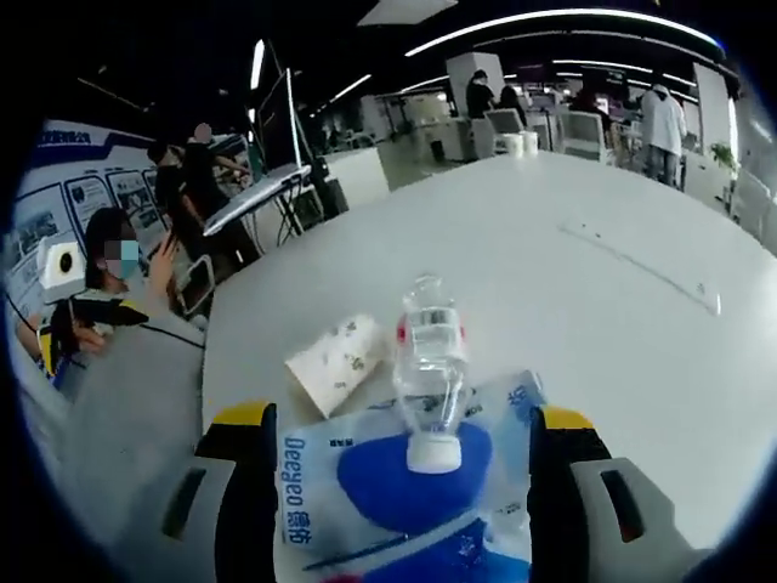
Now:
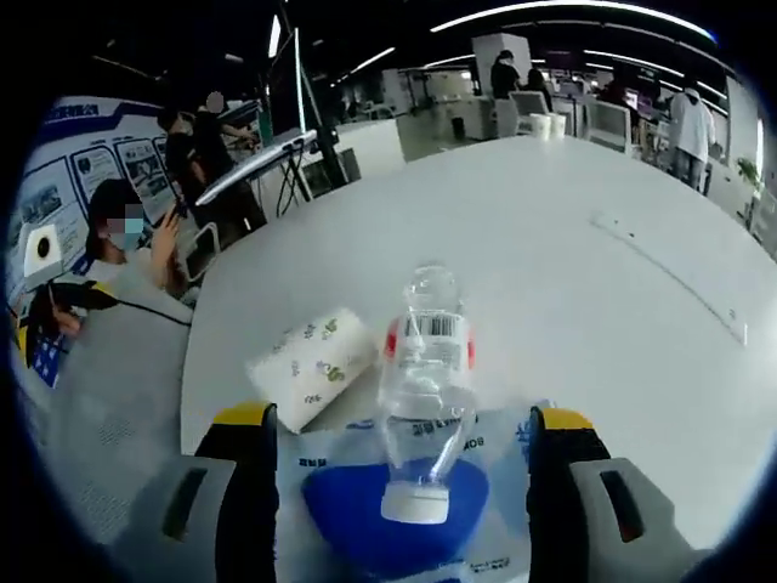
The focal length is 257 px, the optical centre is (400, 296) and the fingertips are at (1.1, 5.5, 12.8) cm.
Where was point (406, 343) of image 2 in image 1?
[413, 331]
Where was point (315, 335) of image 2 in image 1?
[339, 333]
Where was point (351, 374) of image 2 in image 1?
[369, 365]
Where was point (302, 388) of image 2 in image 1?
[332, 375]
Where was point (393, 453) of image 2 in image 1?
[410, 424]
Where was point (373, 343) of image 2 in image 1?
[385, 338]
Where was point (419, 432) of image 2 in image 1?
[429, 408]
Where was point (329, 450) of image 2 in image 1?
[355, 429]
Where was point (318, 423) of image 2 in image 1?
[343, 409]
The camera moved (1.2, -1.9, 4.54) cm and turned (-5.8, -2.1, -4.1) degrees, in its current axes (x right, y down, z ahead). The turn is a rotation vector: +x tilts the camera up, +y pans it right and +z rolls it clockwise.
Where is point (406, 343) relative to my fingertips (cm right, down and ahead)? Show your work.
In image 1: (413, 331)
Lens distortion: small
Without the rotation = (413, 331) rotated by (5.8, 2.1, 4.1) degrees = (421, 306)
Shift in y = 306 − 343 = -37 px
Pixels from centre = 306 − 296 = 10 px
Depth = (focal length × move down − pixels from centre × move ahead) ÷ shift = (257 × (-1.9) − 10 × 4.54) ÷ (-37) = (-488.3 − 45.4) ÷ (-37) = -533.7 ÷ (-37) = 14.4 cm
Right of the camera = (x − centre x) × depth ÷ focal length = (406 − 400) × 14.4 ÷ 257 = 0.3 cm
Down from the camera = (y − centre y) × depth ÷ focal length = (343 − 296) × 14.4 ÷ 257 = 2.6 cm
From the fingertips = (right, down, depth) − fingertips = (0.3, 2.6, 14.4) − (1.1, 5.5, 12.8) = (-0.8, -2.9, 1.6) cm
If I closed now, would that point be between the fingertips? no
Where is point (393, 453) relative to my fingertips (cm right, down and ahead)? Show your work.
In image 1: (410, 424)
Lens distortion: too large to triangulate
Depth by eye ≈ 13.7 cm
Right of the camera ≈ -0.4 cm
Down from the camera ≈ 9.7 cm
From the fingertips = (right, down, depth) − fingertips = (-0.4, 9.7, 13.7) − (1.1, 5.5, 12.8) = (-1.5, 4.2, 0.9) cm
If I closed now, would that point be between the fingertips? no
